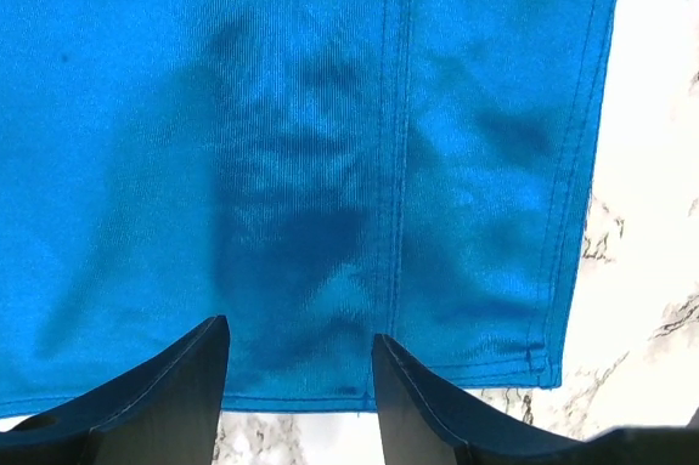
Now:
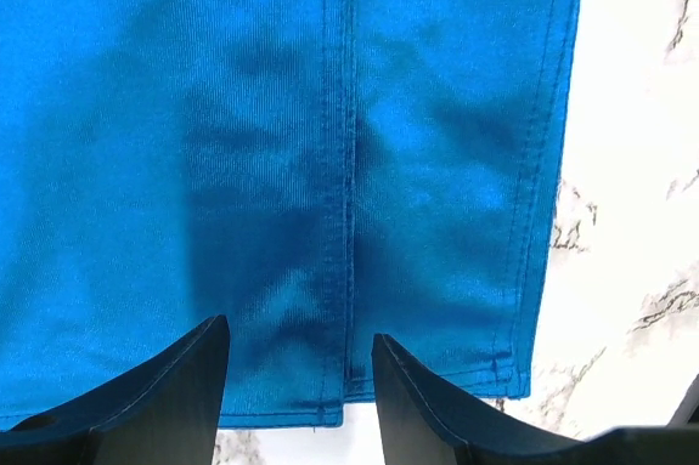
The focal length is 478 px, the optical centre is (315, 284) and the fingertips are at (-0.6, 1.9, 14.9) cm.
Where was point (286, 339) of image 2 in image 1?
[335, 327]
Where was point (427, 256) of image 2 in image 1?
[468, 252]
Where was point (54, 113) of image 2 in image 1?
[138, 119]
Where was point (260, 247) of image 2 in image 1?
[316, 242]
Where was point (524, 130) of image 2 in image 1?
[561, 137]
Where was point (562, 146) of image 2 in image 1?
[595, 151]
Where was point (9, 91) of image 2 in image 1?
[100, 100]
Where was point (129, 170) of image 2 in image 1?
[201, 171]
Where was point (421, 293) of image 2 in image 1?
[462, 286]
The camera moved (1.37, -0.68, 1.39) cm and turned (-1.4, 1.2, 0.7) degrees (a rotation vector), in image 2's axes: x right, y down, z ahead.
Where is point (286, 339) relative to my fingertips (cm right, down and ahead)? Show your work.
Match in image 1: (335, 327)
Lens distortion: small
Without the rotation = (335, 327) rotated by (1.4, -1.2, -0.7) degrees = (325, 315)
Shift in x = 325 - 286 = 39 px
Pixels from centre = 325 - 315 = 10 px
Depth = (focal length * move right - pixels from centre * move ahead) / shift = (478 * 1.37 - 10 * 1.39) / 39 = (654.86 - 13.9) / 39 = 640.96 / 39 = 16.4 cm
Right of the camera = (x - centre x) * depth / focal length = (286 - 315) * 16.4 / 478 = -1.0 cm
Down from the camera = (y - centre y) * depth / focal length = (339 - 284) * 16.4 / 478 = 1.9 cm
From the fingertips = (right, down, depth) - fingertips = (-1.0, 1.9, 16.4) - (-0.6, 1.9, 14.9) = (-0.4, 0.0, 1.5) cm
Would the fingertips close on that exact spot? maybe
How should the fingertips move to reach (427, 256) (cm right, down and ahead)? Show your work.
Match in image 1: (468, 252)
Lens distortion: small
Without the rotation = (468, 252) rotated by (1.4, -1.2, -0.7) degrees = (457, 239)
Shift in x = 457 - 427 = 30 px
Pixels from centre = 457 - 315 = 142 px
Depth = (focal length * move right - pixels from centre * move ahead) / shift = (478 * 1.37 - 142 * 1.39) / 30 = (654.86 - 197.38) / 30 = 457.48 / 30 = 15.2 cm
Right of the camera = (x - centre x) * depth / focal length = (427 - 315) * 15.2 / 478 = 3.6 cm
Down from the camera = (y - centre y) * depth / focal length = (256 - 284) * 15.2 / 478 = -0.9 cm
From the fingertips = (right, down, depth) - fingertips = (3.6, -0.9, 15.2) - (-0.6, 1.9, 14.9) = (4.2, -2.8, 0.3) cm
Would the fingertips close on that exact spot? no
